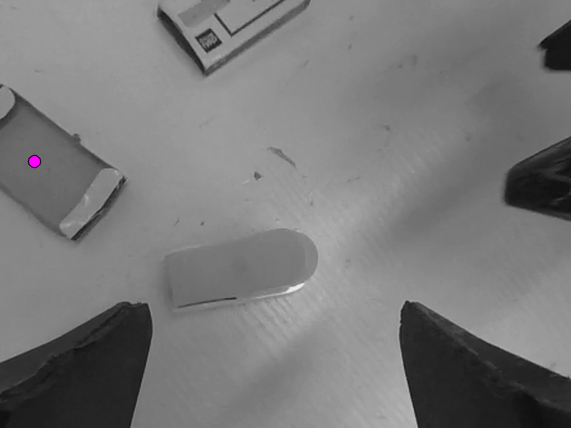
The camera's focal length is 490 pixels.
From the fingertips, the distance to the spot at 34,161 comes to 14.9 centimetres.
